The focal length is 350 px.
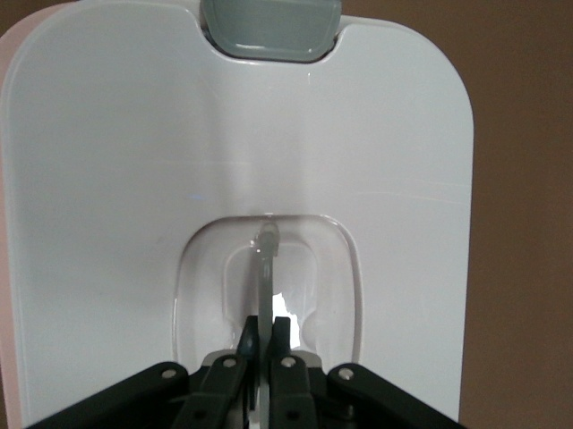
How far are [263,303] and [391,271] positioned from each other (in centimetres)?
7.8

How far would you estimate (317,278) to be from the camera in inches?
7.32

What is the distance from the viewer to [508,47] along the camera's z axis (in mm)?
370

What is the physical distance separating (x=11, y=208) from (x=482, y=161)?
406mm

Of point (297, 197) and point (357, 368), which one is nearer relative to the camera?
point (357, 368)

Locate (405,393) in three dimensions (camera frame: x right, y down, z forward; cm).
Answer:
(3.4, 5.2, 10.1)

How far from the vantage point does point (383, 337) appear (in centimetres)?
19.3

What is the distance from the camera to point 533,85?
14.95 inches

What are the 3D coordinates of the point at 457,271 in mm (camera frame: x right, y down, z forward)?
(96, 30, 197)

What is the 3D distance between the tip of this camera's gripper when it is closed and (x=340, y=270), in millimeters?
56

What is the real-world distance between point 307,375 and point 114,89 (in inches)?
5.72

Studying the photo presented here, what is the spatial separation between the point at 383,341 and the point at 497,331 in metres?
0.286

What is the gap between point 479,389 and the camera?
0.401 metres

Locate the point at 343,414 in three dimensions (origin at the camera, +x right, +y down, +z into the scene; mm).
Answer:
(17, 60, 106)

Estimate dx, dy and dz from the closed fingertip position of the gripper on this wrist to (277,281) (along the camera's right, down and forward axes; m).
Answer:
(0.004, -0.029, 0.018)

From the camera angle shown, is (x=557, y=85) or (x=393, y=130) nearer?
(x=393, y=130)

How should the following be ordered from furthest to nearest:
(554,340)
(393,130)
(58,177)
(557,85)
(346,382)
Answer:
1. (554,340)
2. (557,85)
3. (393,130)
4. (58,177)
5. (346,382)

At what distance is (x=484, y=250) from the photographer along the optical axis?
0.386 m

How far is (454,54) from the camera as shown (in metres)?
0.358

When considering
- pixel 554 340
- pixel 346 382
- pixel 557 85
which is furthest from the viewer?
pixel 554 340

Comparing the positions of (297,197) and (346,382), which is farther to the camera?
(297,197)

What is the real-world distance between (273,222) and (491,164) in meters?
0.312

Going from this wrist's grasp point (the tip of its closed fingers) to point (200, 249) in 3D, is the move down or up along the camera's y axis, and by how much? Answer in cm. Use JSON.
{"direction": "up", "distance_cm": 4.6}

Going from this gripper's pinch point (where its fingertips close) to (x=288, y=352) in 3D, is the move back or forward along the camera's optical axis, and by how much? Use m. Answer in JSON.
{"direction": "back", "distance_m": 0.036}

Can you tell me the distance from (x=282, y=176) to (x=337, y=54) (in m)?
0.066

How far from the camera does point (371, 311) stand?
0.622 ft

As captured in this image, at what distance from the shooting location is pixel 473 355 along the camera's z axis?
39.5 centimetres
